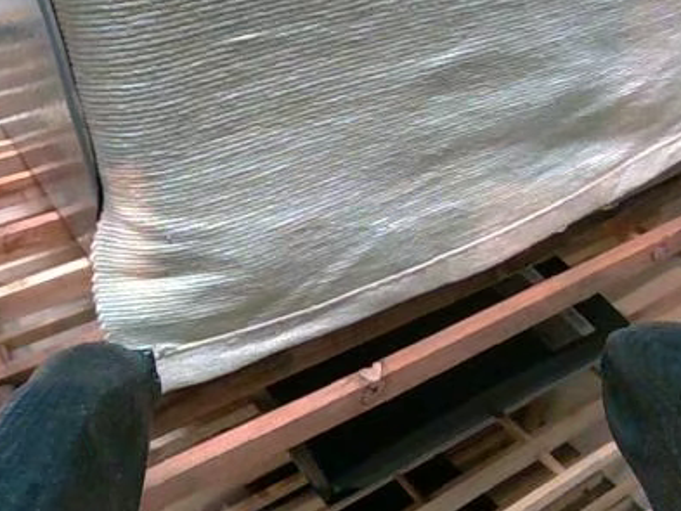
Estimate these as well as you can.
Taking depth into account, point column 26, row 475 and point column 203, row 459 are 7 in apart.
Of point column 574, row 146 and point column 26, row 475, the one farther from the camera is point column 574, row 146.
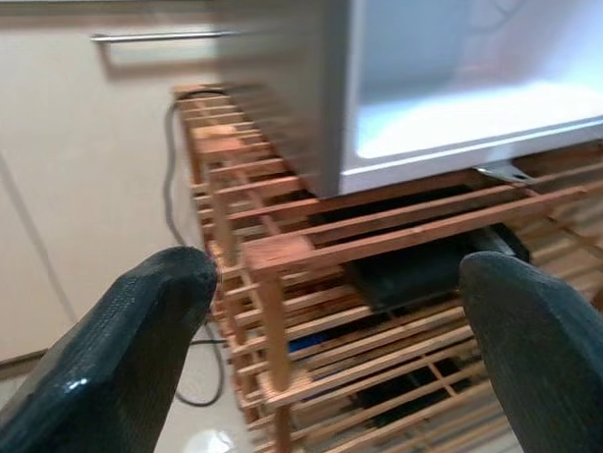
Taking depth into account, point column 254, row 116 and point column 558, row 381 are 19 in apart.
Of point column 254, row 116 and point column 452, row 444, the one farther from the camera is point column 452, row 444.
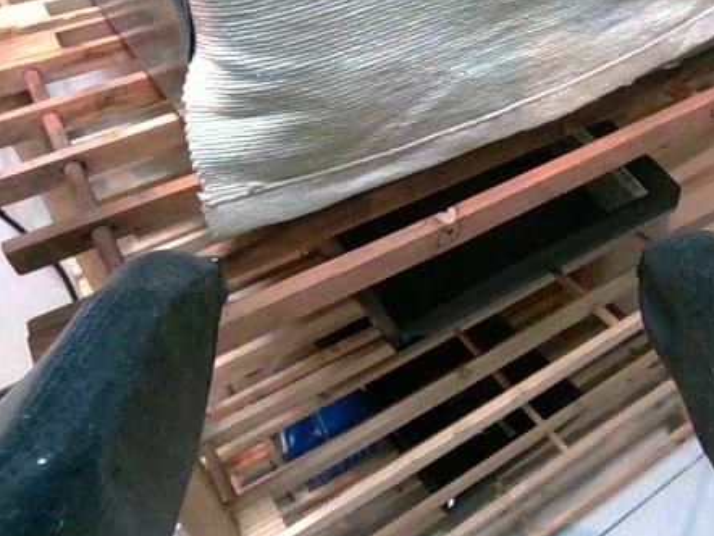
Taking depth into account, point column 301, row 92 and point column 341, row 291 are 3 in apart.
Of point column 62, row 410 and point column 419, row 157, the one farther from the camera is point column 419, row 157.
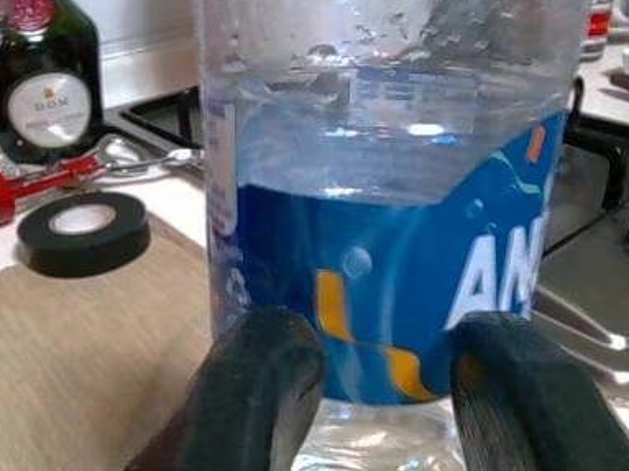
Taking depth into account, point column 401, row 235 and point column 7, row 289 are 12 in apart.
Of point column 401, row 235 and point column 61, row 350, the one farther from the camera is point column 61, row 350.
